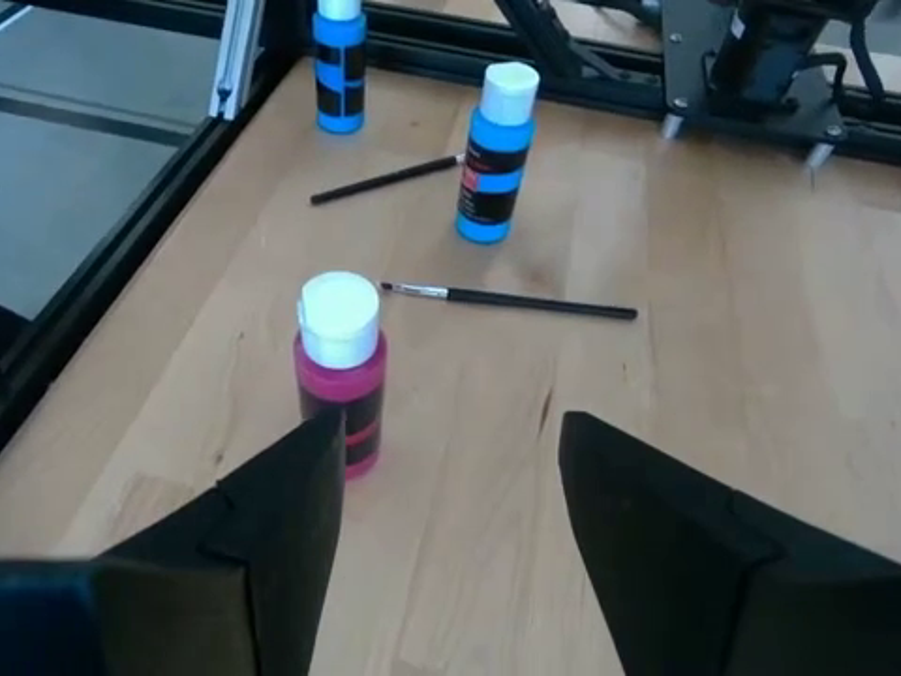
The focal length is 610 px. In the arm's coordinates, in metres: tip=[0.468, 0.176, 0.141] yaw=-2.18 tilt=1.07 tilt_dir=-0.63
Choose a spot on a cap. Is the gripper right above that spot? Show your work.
Cap: pixel (340, 297)
Where the gripper would land: (415, 653)
Offset right in the image ≈ -0.029 m
Offset up in the image ≈ 0.083 m
Image right, in the arm's axes = (cos(yaw), sin(yaw)) = (cos(-2.18), sin(-2.18)) = (-0.572, -0.820)
Image up, in the arm's axes = (-sin(yaw), cos(yaw)) = (0.820, -0.572)
Move = offset right × image right + offset up × image up = -0.029 × (-0.572, -0.820) + 0.083 × (0.820, -0.572) = (0.085, -0.024) m
Target = tip + move = (0.468, 0.176) + (0.085, -0.024) = (0.553, 0.152) m
Distance to move = √(0.085² + (-0.024)²) = 0.088 m
Lined up (within 0.02 m)? 0.088 ≥ 0.02, so no
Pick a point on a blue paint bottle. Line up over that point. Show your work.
Blue paint bottle: pixel (503, 121)
Where the gripper would land: (415, 653)
Offset right in the image ≈ 0.044 m
Offset up in the image ≈ 0.224 m
Image right, in the arm's axes = (cos(yaw), sin(yaw)) = (cos(-2.18), sin(-2.18)) = (-0.572, -0.820)
Image up, in the arm's axes = (-sin(yaw), cos(yaw)) = (0.820, -0.572)
Move = offset right × image right + offset up × image up = 0.044 × (-0.572, -0.820) + 0.224 × (0.820, -0.572) = (0.159, -0.164) m
Target = tip + move = (0.468, 0.176) + (0.159, -0.164) = (0.627, 0.012) m
Distance to move = √(0.159² + (-0.164)²) = 0.228 m
Already lined up (within 0.02 m)? 0.228 ≥ 0.02, so no
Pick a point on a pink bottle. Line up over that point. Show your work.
Pink bottle: pixel (340, 346)
Where the gripper would land: (415, 653)
Offset right in the image ≈ -0.028 m
Offset up in the image ≈ 0.070 m
Image right, in the arm's axes = (cos(yaw), sin(yaw)) = (cos(-2.18), sin(-2.18)) = (-0.572, -0.820)
Image up, in the arm's axes = (-sin(yaw), cos(yaw)) = (0.820, -0.572)
Move = offset right × image right + offset up × image up = -0.028 × (-0.572, -0.820) + 0.070 × (0.820, -0.572) = (0.073, -0.017) m
Target = tip + move = (0.468, 0.176) + (0.073, -0.017) = (0.541, 0.159) m
Distance to move = √(0.073² + (-0.017)²) = 0.075 m
Already lined up (within 0.02 m)? 0.075 ≥ 0.02, so no
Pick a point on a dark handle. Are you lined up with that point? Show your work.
Dark handle: pixel (457, 293)
Where the gripper would land: (415, 653)
Offset right in the image ≈ 0.025 m
Offset up in the image ≈ 0.179 m
Image right, in the arm's axes = (cos(yaw), sin(yaw)) = (cos(-2.18), sin(-2.18)) = (-0.572, -0.820)
Image up, in the arm's axes = (-sin(yaw), cos(yaw)) = (0.820, -0.572)
Move = offset right × image right + offset up × image up = 0.025 × (-0.572, -0.820) + 0.179 × (0.820, -0.572) = (0.132, -0.123) m
Target = tip + move = (0.468, 0.176) + (0.132, -0.123) = (0.600, 0.053) m
Distance to move = √(0.132² + (-0.123)²) = 0.180 m
Lined up (within 0.02 m)? 0.180 ≥ 0.02, so no
